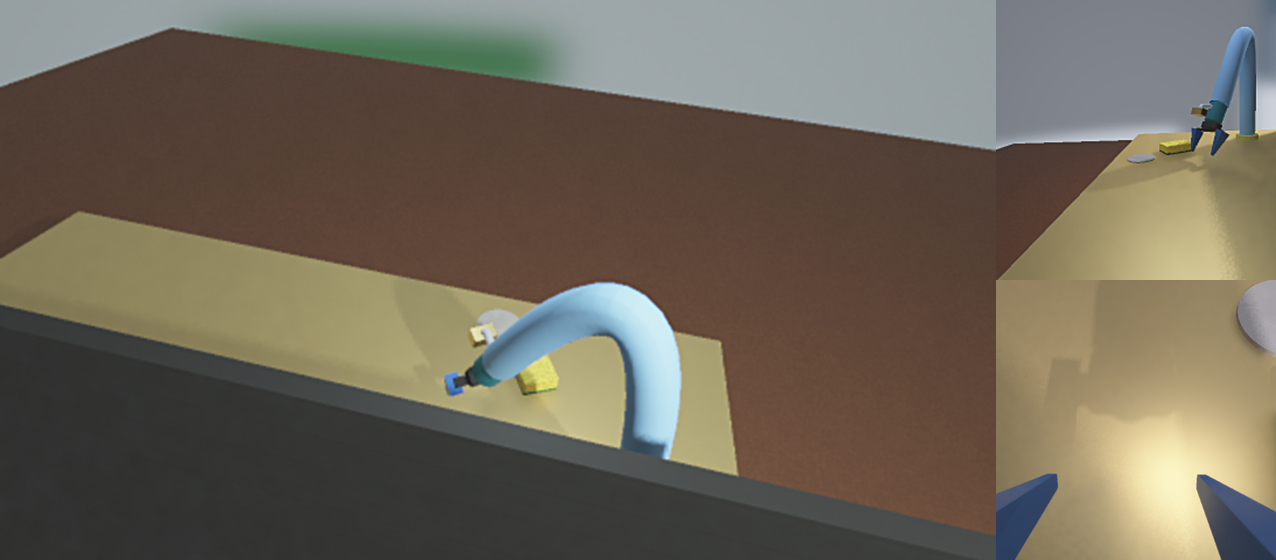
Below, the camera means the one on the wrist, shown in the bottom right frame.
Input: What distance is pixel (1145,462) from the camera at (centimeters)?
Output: About 13.6 centimeters from the camera.
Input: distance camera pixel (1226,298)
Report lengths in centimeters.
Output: 18.4 centimeters from the camera.
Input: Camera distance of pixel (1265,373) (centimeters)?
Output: About 15.2 centimeters from the camera.
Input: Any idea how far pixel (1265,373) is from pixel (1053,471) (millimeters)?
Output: roughly 185 millimeters
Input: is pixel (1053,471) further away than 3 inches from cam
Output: Yes
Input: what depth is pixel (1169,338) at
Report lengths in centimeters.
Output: About 17.2 centimeters from the camera.
